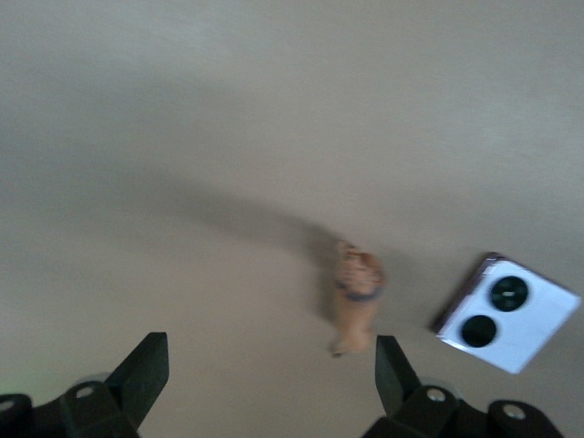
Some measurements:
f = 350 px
### Quick sanity check: the spot at (245, 179) more than 70 cm out from the camera? Write 1 for yes and 0 for no.
0

### Estimate how far from the lens the lion statue @ (355, 296) is.
about 23.0 cm

### How far is it from the spot at (245, 179) over to the lion statue @ (355, 296)?
about 12.8 cm

